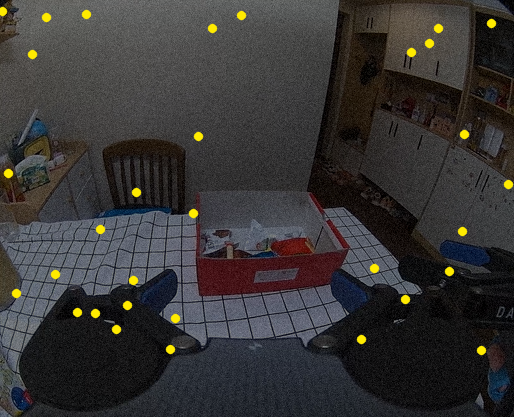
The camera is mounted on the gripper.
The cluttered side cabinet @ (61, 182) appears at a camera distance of 69.5 centimetres.
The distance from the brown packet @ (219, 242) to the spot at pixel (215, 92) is 85.8 centimetres.
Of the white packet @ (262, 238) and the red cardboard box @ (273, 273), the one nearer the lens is the red cardboard box.
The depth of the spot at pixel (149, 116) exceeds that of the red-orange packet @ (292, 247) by 52.7 centimetres.
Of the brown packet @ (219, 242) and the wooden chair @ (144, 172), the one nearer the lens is the brown packet.
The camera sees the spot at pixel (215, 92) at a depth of 104.9 centimetres.
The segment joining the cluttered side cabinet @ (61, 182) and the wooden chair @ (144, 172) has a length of 49.2 centimetres.
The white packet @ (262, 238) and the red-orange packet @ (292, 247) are 8.0 centimetres apart.
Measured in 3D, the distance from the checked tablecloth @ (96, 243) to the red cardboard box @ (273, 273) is 42.6 centimetres.
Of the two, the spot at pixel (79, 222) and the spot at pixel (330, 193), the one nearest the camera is the spot at pixel (79, 222).
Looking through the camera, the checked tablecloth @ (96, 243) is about 49.3 centimetres away.
